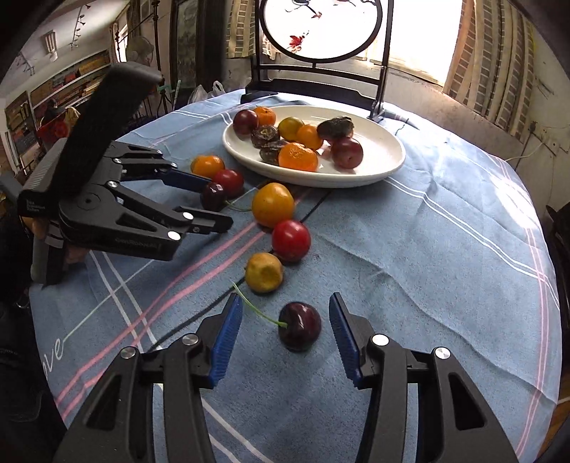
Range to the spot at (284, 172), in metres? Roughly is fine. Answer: ~0.20 metres.
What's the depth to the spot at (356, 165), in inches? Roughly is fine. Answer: ~9 inches.
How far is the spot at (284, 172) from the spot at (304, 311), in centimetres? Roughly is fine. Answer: ~13 centimetres.
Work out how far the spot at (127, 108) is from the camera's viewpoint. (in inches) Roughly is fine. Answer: ~3 inches.
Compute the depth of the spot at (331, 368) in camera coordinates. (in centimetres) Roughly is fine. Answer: ~12 centimetres.
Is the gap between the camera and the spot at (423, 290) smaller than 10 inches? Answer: Yes.
